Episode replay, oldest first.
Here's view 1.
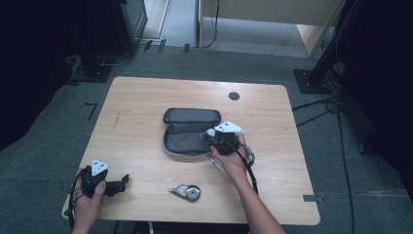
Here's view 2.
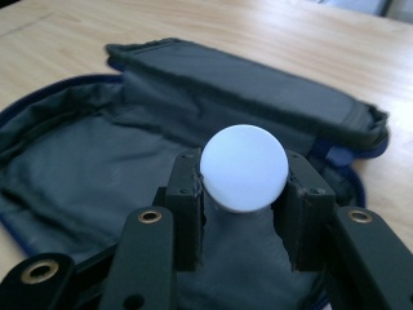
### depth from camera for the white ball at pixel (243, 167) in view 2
roughly 9 cm

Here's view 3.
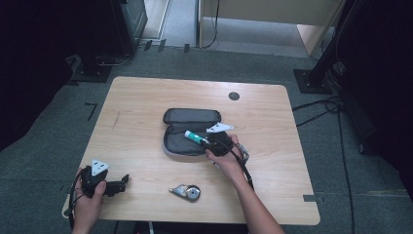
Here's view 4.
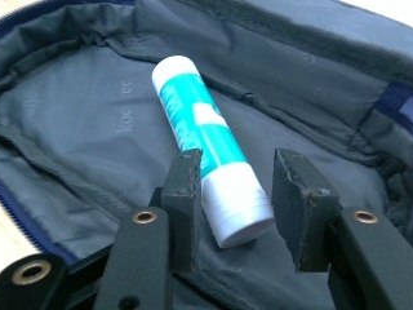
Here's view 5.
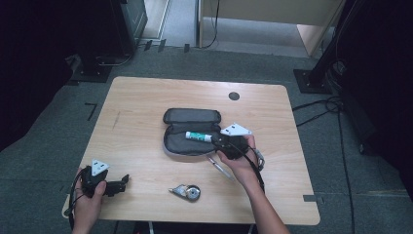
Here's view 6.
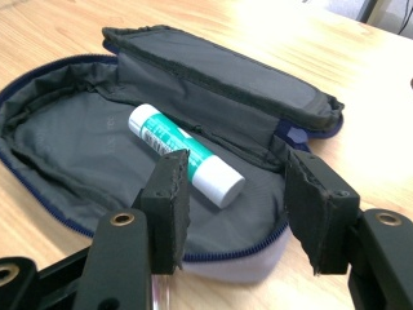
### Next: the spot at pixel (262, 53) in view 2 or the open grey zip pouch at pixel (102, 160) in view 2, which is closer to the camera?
the open grey zip pouch at pixel (102, 160) in view 2

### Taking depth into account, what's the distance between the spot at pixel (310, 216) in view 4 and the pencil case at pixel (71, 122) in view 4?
roughly 13 cm

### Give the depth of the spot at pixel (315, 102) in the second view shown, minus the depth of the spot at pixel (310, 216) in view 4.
12 cm

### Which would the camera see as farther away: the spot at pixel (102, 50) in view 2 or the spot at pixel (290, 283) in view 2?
the spot at pixel (102, 50) in view 2

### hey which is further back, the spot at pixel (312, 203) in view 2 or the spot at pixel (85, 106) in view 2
the spot at pixel (85, 106) in view 2

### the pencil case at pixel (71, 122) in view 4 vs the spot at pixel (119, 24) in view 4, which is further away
the spot at pixel (119, 24) in view 4

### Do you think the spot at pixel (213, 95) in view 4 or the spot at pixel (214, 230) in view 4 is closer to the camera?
the spot at pixel (214, 230) in view 4

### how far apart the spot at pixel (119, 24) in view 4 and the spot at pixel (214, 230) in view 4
roughly 15 cm

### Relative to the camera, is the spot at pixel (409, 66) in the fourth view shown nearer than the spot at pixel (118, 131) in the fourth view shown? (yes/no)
yes

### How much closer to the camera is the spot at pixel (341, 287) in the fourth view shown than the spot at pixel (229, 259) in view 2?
9 cm

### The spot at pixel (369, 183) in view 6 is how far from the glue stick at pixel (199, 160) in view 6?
roughly 13 cm

